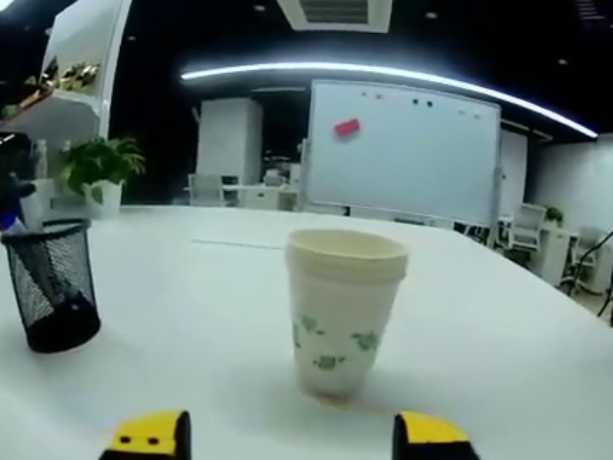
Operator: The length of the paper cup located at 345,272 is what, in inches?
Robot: Around 4.4 inches, longest side.
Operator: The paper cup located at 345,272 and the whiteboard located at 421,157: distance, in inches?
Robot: They're about 49.4 inches apart.
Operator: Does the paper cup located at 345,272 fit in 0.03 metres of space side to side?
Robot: No
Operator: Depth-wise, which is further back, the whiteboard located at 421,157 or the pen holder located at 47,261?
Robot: It would be the whiteboard.
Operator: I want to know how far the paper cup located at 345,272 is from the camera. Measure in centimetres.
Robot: Roughly 14.3 centimetres.
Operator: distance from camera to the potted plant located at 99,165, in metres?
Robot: Close to 0.810 metres.
